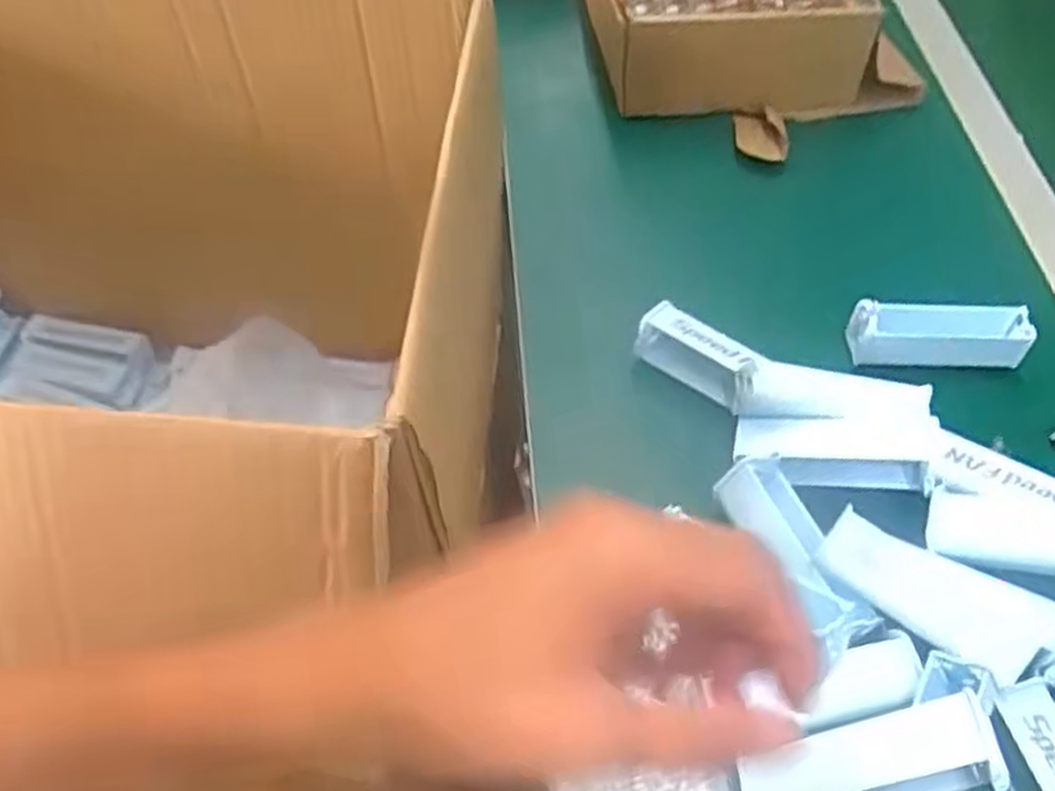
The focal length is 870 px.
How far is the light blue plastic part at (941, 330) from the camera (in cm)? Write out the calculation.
Opposite edges: (846, 333), (1036, 342)
Real size ≈ 11.2 cm
Size in the image = √((1036 - 846)² + (342 - 333)²) = 190 px
Depth = focal length × real size / size in the image = 870 × 11.2 / 190 = 51.3 cm
